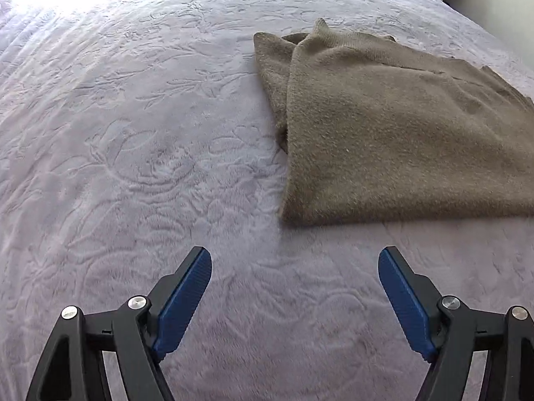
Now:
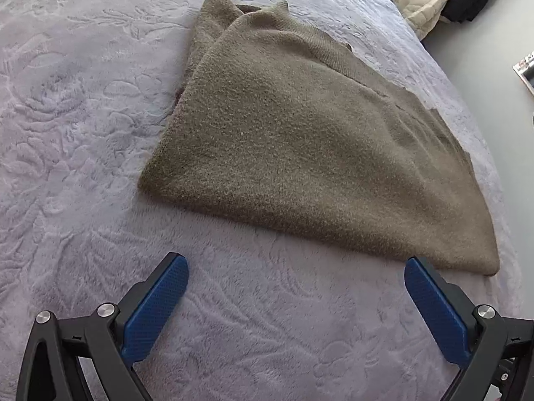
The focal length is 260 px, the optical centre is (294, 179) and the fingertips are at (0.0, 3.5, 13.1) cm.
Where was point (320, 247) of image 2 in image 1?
[436, 223]
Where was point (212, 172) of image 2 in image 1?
[337, 189]
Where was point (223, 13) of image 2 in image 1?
[277, 50]
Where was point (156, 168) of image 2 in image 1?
[295, 201]
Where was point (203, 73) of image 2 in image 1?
[296, 110]
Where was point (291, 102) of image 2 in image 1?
[373, 110]
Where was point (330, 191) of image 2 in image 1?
[431, 175]
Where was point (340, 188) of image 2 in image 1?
[438, 169]
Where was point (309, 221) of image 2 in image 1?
[423, 204]
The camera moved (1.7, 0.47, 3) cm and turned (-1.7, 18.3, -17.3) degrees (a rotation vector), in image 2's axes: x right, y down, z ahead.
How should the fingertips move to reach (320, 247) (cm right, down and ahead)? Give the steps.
In image 1: (436, 223)
Lens distortion: too large to triangulate
Depth by eye ≈ 15.7 cm
Right of the camera = (x - centre x) × depth / focal length = (320 - 294) × 15.7 / 260 = 1.6 cm
Down from the camera = (y - centre y) × depth / focal length = (247 - 179) × 15.7 / 260 = 4.1 cm
From the fingertips = (right, down, depth) - fingertips = (1.6, 4.1, 15.7) - (0.0, 3.5, 13.1) = (1.6, 0.6, 2.6) cm
If I closed now, would that point be between the fingertips? no
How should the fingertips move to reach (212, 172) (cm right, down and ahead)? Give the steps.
In image 1: (337, 189)
Lens distortion: too large to triangulate
Depth by eye ≈ 13.0 cm
Right of the camera ≈ -4.3 cm
Down from the camera ≈ -0.4 cm
From the fingertips = (right, down, depth) - fingertips = (-4.3, -0.4, 13.0) - (0.0, 3.5, 13.1) = (-4.3, -3.9, -0.1) cm
If I closed now, would that point be between the fingertips? no
